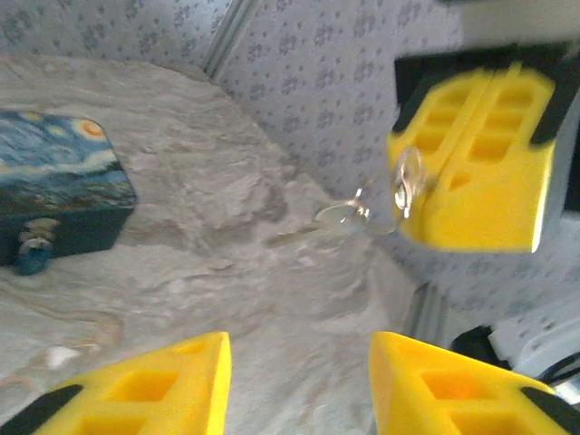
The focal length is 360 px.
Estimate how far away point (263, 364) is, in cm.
41.0
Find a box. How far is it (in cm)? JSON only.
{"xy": [63, 181], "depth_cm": 32.1}
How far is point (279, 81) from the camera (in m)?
0.759
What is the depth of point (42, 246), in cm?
31.2
